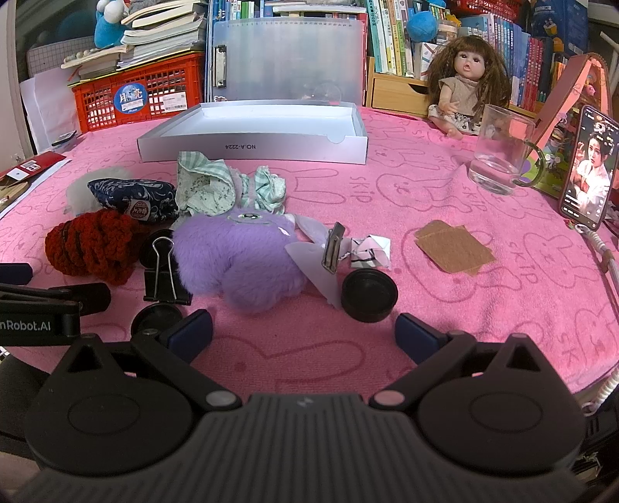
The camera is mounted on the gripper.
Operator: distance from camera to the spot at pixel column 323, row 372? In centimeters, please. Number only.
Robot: 13.6
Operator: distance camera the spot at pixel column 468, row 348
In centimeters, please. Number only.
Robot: 7.4
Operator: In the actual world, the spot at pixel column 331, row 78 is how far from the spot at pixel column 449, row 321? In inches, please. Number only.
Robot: 21.8
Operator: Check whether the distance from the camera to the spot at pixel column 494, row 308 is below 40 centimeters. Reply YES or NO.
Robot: YES
